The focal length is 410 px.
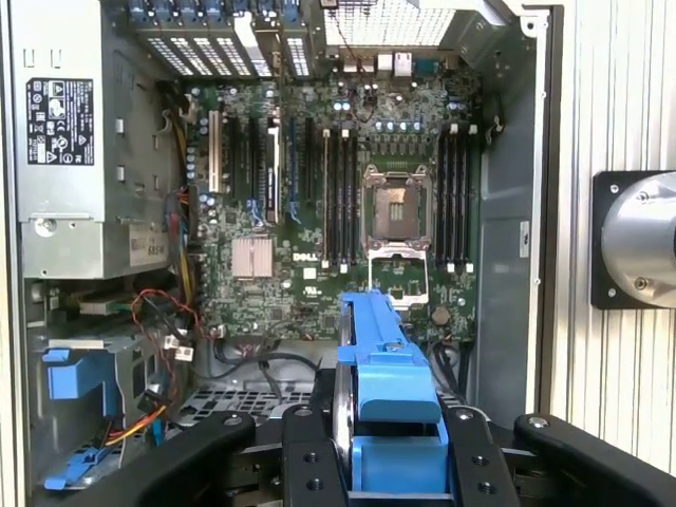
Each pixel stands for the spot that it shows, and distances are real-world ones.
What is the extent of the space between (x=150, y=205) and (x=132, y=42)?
13.9 centimetres

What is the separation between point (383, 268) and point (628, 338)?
309 millimetres

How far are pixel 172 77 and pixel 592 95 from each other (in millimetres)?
466

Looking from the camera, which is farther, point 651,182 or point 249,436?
point 651,182

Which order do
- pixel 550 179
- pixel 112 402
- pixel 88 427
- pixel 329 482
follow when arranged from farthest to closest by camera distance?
pixel 88 427
pixel 112 402
pixel 550 179
pixel 329 482

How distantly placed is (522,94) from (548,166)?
0.08m

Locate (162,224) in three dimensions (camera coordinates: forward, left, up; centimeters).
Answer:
(41.3, 17.8, 3.1)

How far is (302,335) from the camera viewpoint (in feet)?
1.53

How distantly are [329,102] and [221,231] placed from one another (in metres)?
0.18

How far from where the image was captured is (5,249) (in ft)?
1.02

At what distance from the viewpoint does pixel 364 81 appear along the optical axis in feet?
1.46

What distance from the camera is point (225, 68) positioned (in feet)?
1.38

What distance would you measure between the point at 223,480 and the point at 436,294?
394 mm

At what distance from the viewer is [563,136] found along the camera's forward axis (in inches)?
12.10

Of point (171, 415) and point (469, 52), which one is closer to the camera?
point (469, 52)

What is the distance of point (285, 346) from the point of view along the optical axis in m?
0.47

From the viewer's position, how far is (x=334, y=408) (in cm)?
10.8

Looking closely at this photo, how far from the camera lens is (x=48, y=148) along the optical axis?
309mm

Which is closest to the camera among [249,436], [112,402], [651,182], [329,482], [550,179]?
[329,482]

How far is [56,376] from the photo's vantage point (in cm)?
32.8

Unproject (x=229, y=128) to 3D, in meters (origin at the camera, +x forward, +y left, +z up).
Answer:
(0.447, 0.120, 0.138)

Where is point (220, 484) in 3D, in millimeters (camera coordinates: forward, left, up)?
(92, 27, -51)

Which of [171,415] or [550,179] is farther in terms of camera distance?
[171,415]
